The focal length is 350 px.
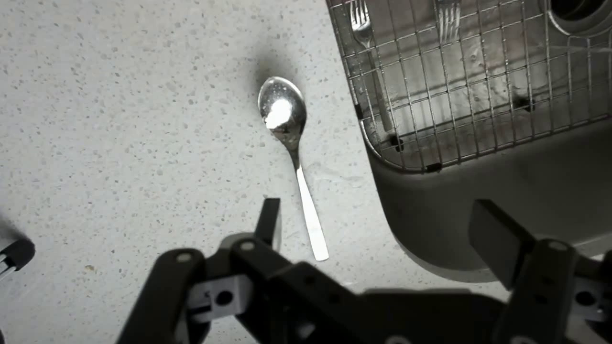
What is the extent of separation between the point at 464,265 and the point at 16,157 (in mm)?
393

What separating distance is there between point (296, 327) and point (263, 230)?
0.04m

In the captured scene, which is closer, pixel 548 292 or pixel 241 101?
pixel 548 292

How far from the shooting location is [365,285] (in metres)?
0.32

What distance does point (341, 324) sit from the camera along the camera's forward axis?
74 millimetres

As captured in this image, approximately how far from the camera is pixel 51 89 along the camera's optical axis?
0.24m

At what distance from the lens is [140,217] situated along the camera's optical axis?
284 millimetres

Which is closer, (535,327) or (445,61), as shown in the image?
(535,327)

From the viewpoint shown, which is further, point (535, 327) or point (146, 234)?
point (146, 234)

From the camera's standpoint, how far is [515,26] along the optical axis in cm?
45.5

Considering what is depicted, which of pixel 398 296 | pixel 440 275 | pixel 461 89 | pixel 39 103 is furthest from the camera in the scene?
pixel 461 89

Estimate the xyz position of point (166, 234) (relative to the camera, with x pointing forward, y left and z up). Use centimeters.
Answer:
(29.0, 11.8, -5.1)

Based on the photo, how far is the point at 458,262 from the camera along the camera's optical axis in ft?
1.14

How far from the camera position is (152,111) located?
252mm

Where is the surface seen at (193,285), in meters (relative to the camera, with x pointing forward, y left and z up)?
(0.098, 0.032, -0.031)

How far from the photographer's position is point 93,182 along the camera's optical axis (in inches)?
10.64

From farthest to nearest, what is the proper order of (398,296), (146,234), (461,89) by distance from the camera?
(461,89) → (146,234) → (398,296)

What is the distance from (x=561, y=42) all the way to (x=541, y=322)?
1.724 ft

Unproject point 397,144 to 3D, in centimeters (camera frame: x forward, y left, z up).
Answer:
(50.1, -12.7, 4.2)

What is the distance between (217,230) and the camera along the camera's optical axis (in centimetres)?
29.1

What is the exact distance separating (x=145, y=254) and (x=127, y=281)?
0.03m

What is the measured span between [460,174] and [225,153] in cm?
37.1

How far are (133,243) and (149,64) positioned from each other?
0.484ft
